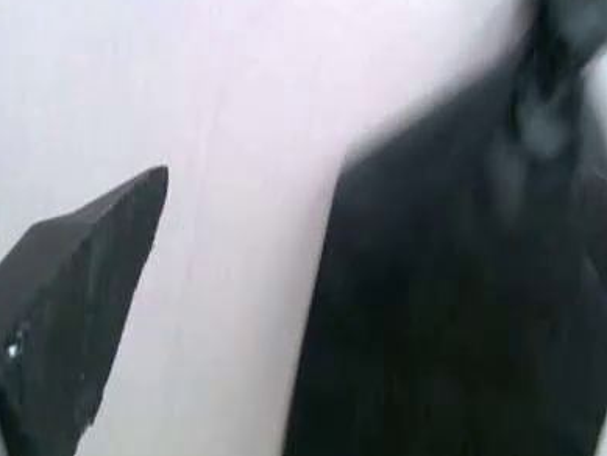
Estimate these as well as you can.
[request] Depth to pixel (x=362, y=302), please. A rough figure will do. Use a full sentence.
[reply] Along the camera's viewing axis, pixel (x=362, y=302) is 447 mm out.
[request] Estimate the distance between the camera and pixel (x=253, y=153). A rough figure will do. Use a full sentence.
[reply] Pixel (x=253, y=153) has a depth from the camera of 429 mm.
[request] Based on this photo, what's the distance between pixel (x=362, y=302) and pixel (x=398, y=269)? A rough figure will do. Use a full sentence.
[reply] Measured in 3D, the distance from pixel (x=362, y=302) to pixel (x=398, y=269) is 38 mm.
